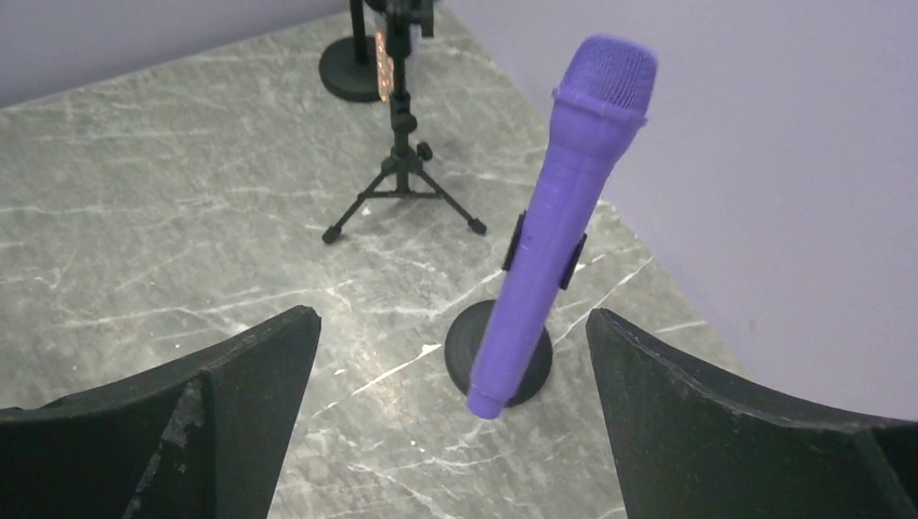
<question>Relative to my fingertips, how far to the side is the purple microphone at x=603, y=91?</question>
<answer>right 6 cm</answer>
<question>Is the small black tripod stand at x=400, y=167 located on the left relative to the gripper in this image?</question>
<answer>yes</answer>
<question>Would moving the gripper 8 cm in its pointing direction leave it still before the purple microphone?</question>
<answer>yes</answer>
